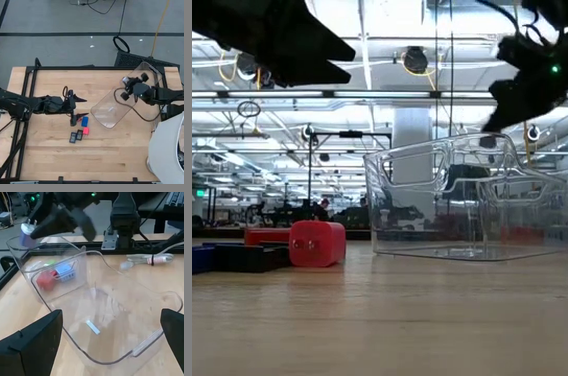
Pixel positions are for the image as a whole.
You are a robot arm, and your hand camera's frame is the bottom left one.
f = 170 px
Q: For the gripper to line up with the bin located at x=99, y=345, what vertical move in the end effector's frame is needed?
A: 16.3 cm down
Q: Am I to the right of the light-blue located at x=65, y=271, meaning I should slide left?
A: Yes
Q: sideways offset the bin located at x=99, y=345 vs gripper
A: 0.3 cm to the left
